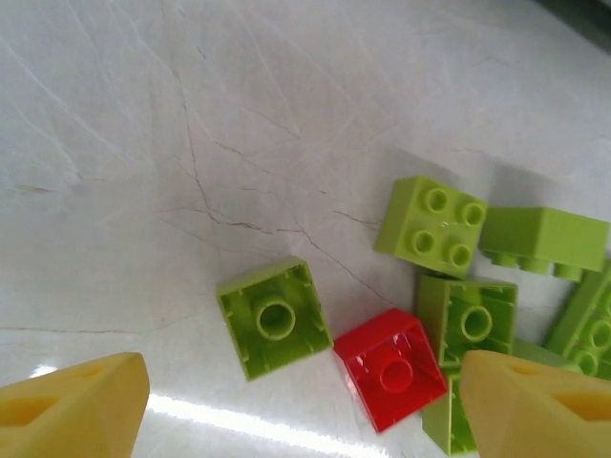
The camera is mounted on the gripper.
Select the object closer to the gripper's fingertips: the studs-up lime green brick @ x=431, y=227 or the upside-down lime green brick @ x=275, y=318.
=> the upside-down lime green brick
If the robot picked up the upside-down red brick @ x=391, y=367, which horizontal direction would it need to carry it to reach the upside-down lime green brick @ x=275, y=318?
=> left
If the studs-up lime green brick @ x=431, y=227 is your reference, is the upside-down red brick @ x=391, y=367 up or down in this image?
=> down
